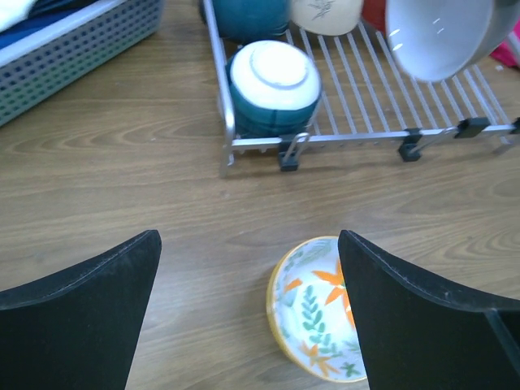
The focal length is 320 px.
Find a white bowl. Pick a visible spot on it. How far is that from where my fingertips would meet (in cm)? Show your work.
Where the fingertips would meet: at (248, 239), depth ~ 14.9 cm
White bowl: at (437, 36), depth ~ 29.0 cm
Ahead = object depth - fingertip depth = 29.0 - 14.9 = 14.1 cm
Right of the fingertips ~ 16.8 cm
Down from the fingertips ~ -16.8 cm
Straight-line distance = sqrt(ahead**2 + right**2 + down**2) = sqrt(14.1**2 + 16.8**2 + (-16.8)**2) = 27.6 cm
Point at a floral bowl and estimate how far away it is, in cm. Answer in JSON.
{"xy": [309, 313], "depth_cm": 30.9}
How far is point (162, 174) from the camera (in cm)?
36.3
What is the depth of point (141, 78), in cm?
41.0
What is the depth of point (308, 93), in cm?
31.9
